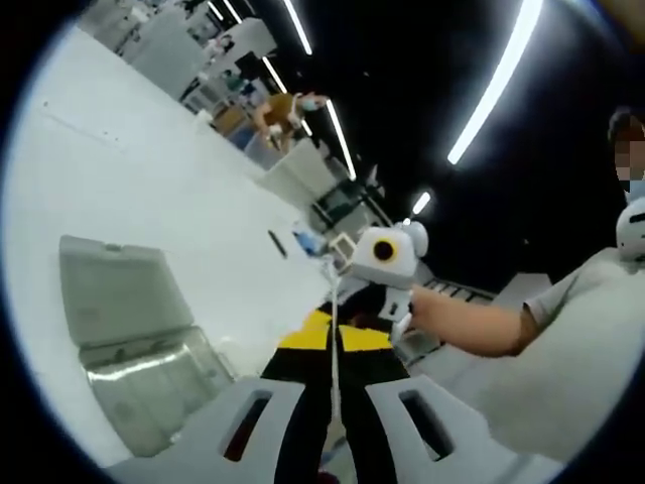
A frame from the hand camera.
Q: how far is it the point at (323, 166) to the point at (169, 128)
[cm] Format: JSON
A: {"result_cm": 105.4}
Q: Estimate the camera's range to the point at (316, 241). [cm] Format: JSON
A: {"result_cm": 125.8}
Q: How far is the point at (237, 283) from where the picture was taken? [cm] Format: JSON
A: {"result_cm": 39.9}
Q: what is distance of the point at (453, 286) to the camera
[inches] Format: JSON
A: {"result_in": 159.9}
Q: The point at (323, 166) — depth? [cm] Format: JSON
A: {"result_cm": 142.1}
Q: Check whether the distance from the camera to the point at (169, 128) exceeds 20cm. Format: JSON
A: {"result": true}
